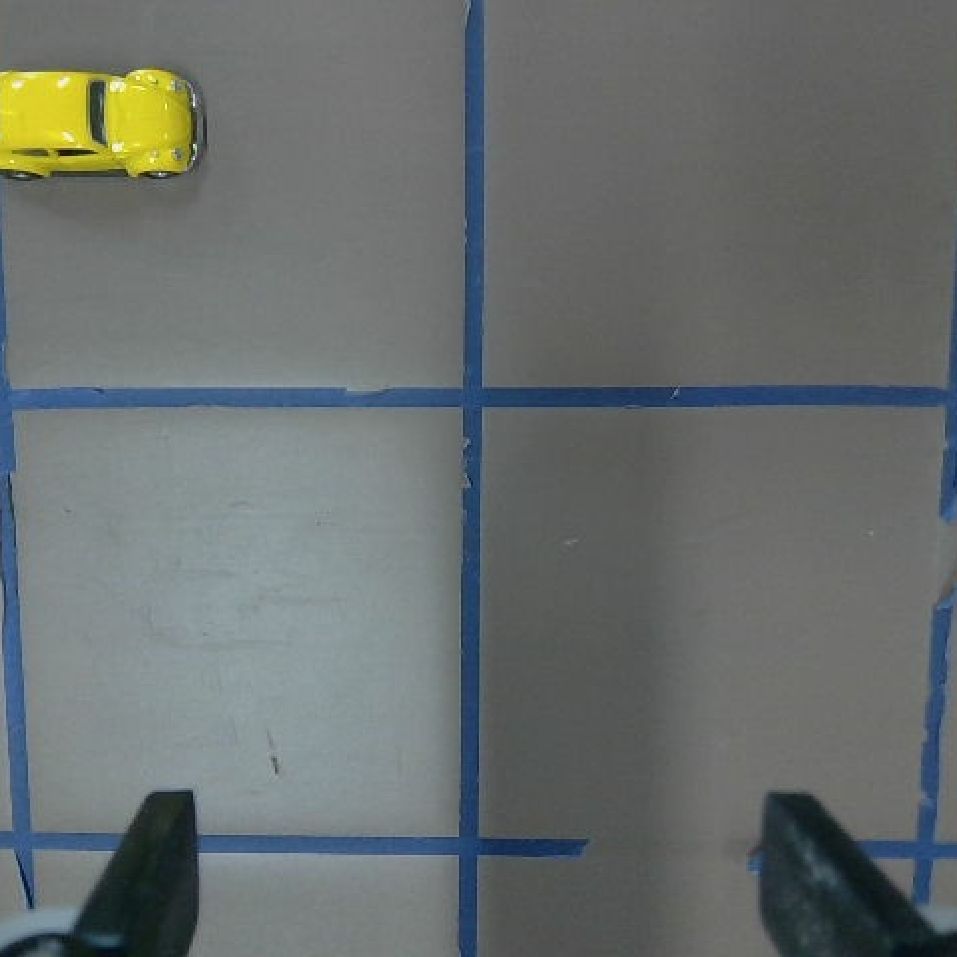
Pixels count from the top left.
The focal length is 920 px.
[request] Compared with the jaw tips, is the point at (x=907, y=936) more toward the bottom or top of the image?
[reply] bottom
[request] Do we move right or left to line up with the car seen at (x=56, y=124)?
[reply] left
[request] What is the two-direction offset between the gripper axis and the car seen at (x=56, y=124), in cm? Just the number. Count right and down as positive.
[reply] -17.2, -19.4
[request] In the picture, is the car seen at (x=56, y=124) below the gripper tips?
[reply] no
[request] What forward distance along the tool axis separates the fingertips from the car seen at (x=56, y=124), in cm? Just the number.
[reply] 28.8
